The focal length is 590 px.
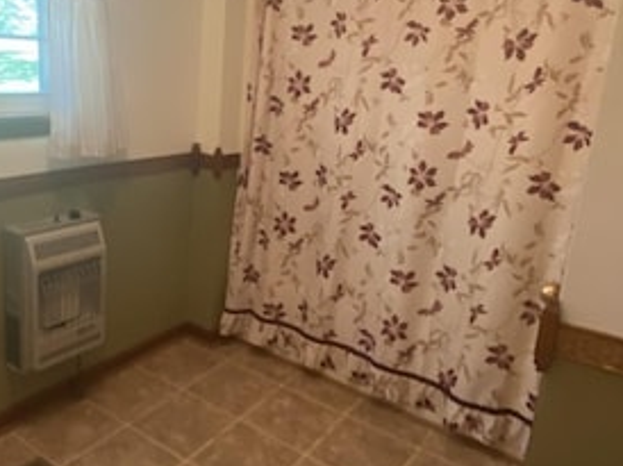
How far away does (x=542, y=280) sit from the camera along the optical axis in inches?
83.6

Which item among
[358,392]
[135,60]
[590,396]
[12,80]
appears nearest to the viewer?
[590,396]

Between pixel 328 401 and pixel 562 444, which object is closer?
pixel 562 444

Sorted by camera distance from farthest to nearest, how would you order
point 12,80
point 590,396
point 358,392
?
point 358,392
point 12,80
point 590,396

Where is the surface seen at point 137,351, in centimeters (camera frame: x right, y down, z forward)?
(-78, 51, 256)

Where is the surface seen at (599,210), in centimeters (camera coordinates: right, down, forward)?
(47, -4, 106)

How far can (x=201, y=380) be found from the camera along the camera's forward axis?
8.12 feet

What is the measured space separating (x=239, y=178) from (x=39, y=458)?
4.49 ft

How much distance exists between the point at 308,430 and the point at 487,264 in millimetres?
889

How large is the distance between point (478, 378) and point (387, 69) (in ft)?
3.86

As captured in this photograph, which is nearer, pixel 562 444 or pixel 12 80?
pixel 562 444

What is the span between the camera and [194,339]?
2.79 m

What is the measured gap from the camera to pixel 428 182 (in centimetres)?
223

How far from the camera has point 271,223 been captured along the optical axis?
2.62 meters

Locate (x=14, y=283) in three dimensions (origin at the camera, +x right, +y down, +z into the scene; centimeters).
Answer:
(-100, 16, 188)

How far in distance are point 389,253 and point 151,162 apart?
1024 mm

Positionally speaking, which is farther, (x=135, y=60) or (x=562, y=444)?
(x=135, y=60)

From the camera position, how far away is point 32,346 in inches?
74.9

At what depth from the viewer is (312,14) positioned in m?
2.34

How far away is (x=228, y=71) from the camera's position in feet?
8.14

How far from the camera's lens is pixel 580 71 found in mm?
1919

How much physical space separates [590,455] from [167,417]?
152 cm

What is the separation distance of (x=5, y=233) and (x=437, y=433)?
1731mm
